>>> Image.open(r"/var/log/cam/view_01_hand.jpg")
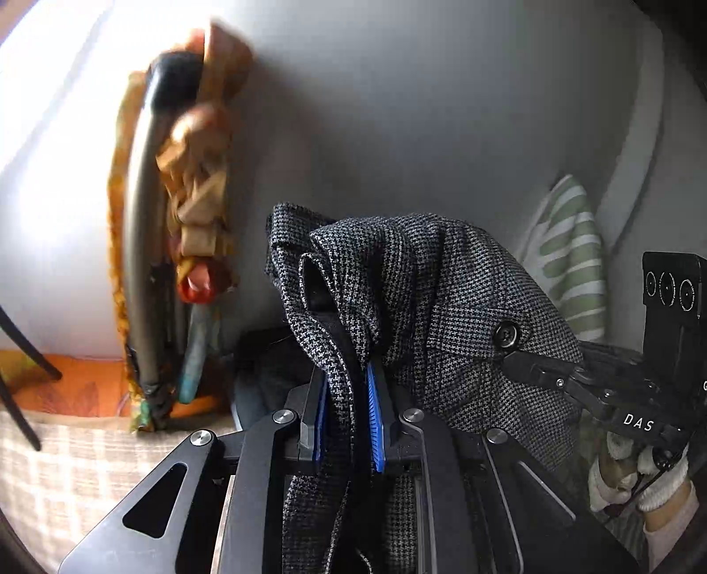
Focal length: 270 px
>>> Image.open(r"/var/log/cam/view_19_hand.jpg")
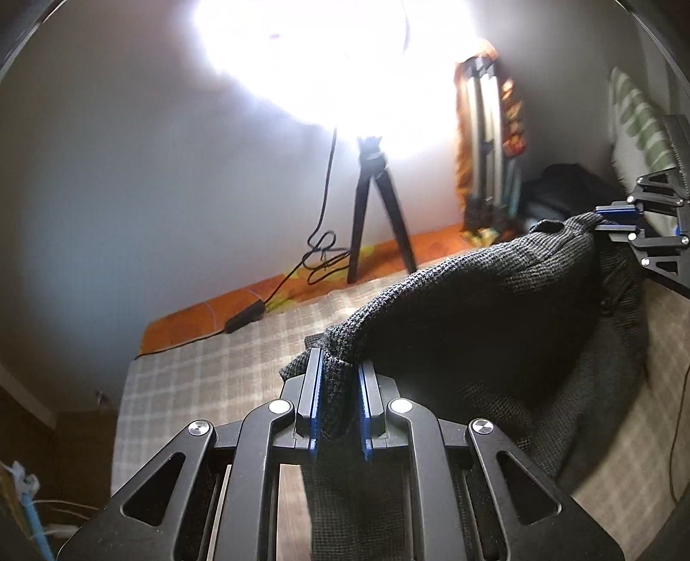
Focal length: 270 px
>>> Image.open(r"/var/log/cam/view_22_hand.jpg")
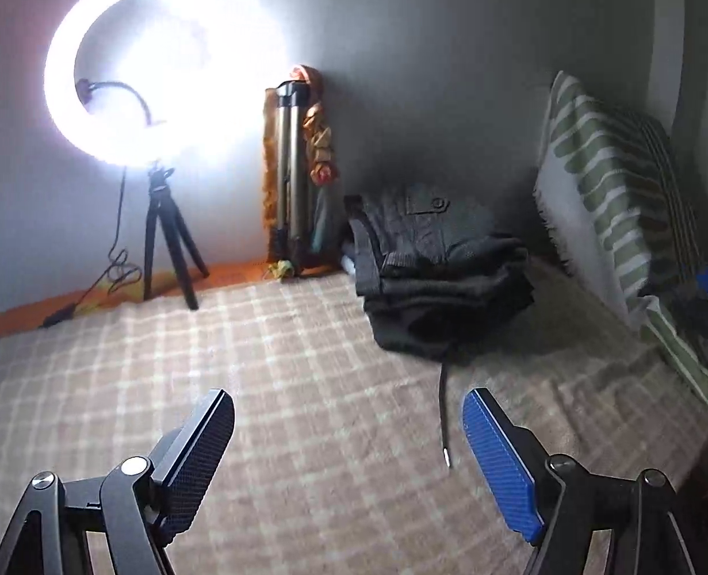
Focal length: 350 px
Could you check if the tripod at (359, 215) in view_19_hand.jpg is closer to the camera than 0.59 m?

yes

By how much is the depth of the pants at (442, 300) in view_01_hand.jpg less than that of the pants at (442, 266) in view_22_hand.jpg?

0.286 m

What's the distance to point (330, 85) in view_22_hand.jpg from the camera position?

approximately 0.477 m

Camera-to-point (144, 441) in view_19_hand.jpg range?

approximately 0.221 m

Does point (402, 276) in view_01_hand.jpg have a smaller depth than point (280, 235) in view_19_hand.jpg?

yes

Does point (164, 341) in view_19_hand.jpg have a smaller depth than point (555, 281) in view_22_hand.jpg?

yes

